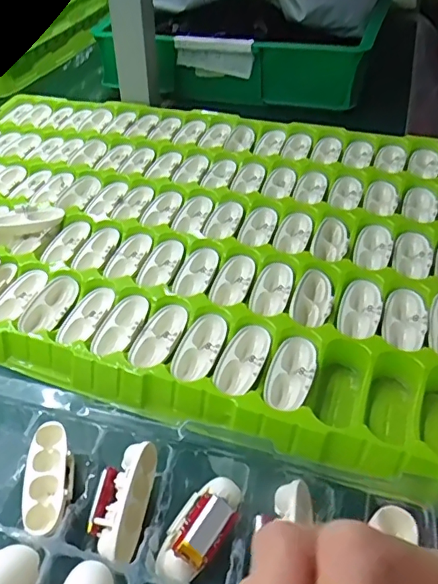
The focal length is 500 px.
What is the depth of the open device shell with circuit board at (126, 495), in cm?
27.0
